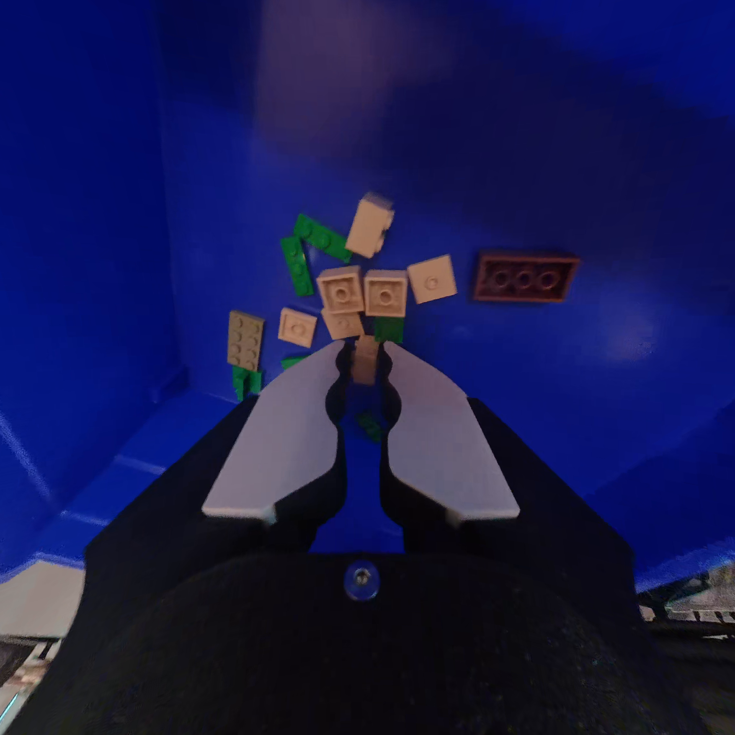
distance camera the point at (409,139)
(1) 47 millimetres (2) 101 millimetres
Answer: (2)
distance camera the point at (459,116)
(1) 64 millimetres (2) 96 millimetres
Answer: (2)
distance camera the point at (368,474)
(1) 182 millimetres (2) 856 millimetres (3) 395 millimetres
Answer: (1)
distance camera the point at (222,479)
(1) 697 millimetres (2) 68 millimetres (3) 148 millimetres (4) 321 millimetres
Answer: (2)
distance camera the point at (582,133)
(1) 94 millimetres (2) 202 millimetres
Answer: (1)
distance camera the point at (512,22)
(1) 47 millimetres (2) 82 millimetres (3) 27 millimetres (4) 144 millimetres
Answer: (2)
